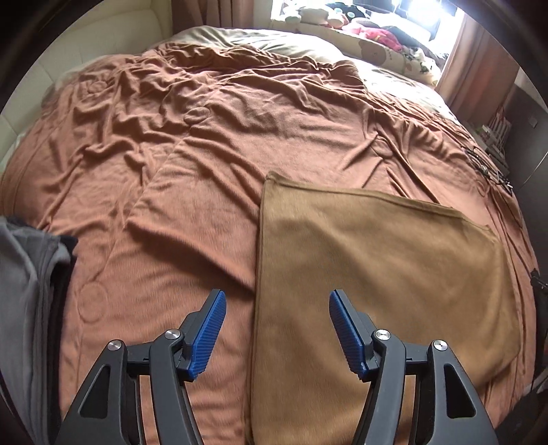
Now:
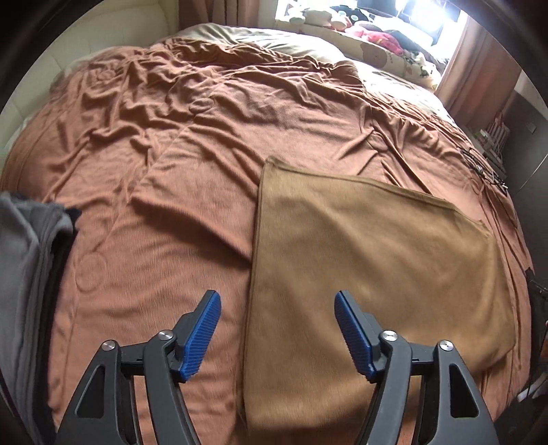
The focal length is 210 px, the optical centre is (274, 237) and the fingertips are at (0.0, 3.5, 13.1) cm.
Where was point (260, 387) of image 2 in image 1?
[267, 420]
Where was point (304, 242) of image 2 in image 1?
[309, 269]
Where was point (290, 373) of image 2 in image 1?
[296, 404]
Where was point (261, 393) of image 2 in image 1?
[269, 425]
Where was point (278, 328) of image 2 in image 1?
[284, 362]
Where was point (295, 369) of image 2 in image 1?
[301, 399]
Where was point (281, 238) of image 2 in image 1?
[285, 266]
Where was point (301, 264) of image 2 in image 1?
[306, 294]
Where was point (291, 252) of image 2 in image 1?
[296, 281]
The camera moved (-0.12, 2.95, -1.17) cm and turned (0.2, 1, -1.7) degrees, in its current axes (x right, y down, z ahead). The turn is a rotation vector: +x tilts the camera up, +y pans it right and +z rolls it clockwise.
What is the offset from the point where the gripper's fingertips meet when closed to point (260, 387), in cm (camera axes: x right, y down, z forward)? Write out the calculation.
Match in image 1: (267, 420)
Lens distortion: too large to triangulate
Estimated depth ≈ 14.5 cm
Right of the camera ≈ -1.2 cm
Down from the camera ≈ 12.7 cm
From the fingertips = (right, down, depth) - fingertips = (-1.2, 12.7, 14.5) - (0.0, 3.5, 13.1) = (-1.2, 9.2, 1.4) cm
Between the fingers? no
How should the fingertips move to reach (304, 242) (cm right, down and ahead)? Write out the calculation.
Match in image 1: (309, 269)
Lens distortion: small
Corrected for the turn = (309, 269) rotated by (-0.2, -1, 1.7) degrees = (304, 271)
Parallax in y = 271 - 242 = 29 px
Pixels from centre = 271 - 237 = 34 px
Depth = (focal length × move down - pixels from centre × move ahead) / parallax = (210 × 2.95 - 34 × (-1.17)) / 29 = (619.5 - (-39.78)) / 29 = 659.28 / 29 = 22.7 cm
Right of the camera = (x - centre x) × depth / focal length = (304 - 274) × 22.7 / 210 = 3.2 cm
Down from the camera = (y - centre y) × depth / focal length = (242 - 237) × 22.7 / 210 = 0.5 cm
From the fingertips = (right, down, depth) - fingertips = (3.2, 0.5, 22.7) - (0.0, 3.5, 13.1) = (3.2, -3.0, 9.6) cm
Between the fingers? no
